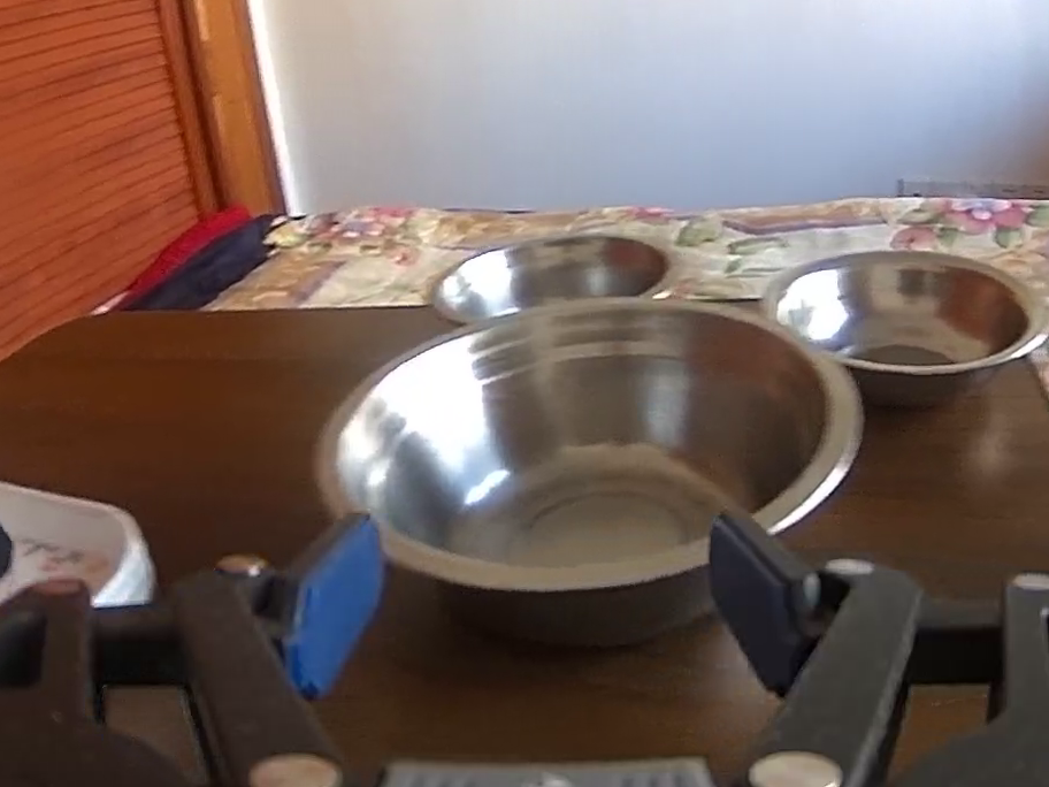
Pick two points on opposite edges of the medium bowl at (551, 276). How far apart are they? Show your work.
Real size ~ 12.7 cm
Edge pixels: (430, 294), (668, 254)
Size in pixels = sqrt((668 - 430)**2 + (294 - 254)**2) = 241 px
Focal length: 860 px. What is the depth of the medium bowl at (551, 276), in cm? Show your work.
Depth = focal length * real size / size in pixels = 860 * 12.7 / 241 = 45.3 cm
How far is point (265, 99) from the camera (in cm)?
240.4
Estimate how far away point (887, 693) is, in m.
0.067
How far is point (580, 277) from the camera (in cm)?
46.7
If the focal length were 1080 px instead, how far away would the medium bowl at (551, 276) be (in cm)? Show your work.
Depth = focal length * real size / size in pixels = 1080 * 12.7 / 241 = 56.9 cm
